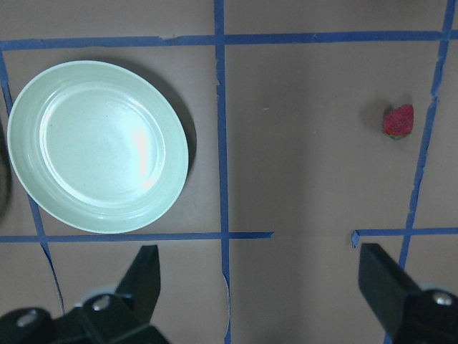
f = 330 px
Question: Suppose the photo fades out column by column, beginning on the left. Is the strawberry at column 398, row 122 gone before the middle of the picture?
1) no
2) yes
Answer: 1)

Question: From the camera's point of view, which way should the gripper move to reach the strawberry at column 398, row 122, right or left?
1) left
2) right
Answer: 2)

